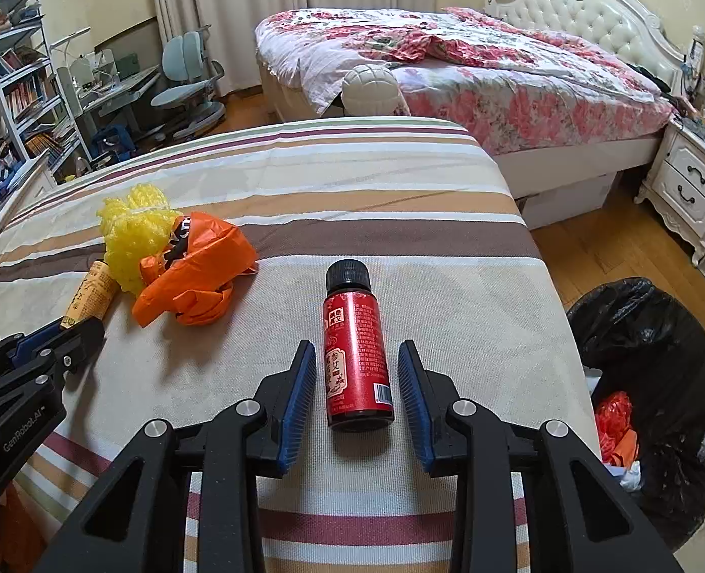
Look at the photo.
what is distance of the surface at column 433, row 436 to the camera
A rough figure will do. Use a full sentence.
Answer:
The surface at column 433, row 436 lies at roughly 7 centimeters from the camera.
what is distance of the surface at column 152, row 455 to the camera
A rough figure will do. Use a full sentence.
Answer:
The surface at column 152, row 455 lies at roughly 5 centimeters from the camera.
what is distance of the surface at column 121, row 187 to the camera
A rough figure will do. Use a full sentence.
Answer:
The surface at column 121, row 187 lies at roughly 25 centimeters from the camera.
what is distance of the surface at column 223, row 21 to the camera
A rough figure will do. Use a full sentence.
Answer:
The surface at column 223, row 21 lies at roughly 163 centimeters from the camera.
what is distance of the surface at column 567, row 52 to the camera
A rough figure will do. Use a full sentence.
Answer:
The surface at column 567, row 52 lies at roughly 83 centimeters from the camera.
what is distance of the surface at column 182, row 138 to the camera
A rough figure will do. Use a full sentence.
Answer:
The surface at column 182, row 138 lies at roughly 175 centimeters from the camera.
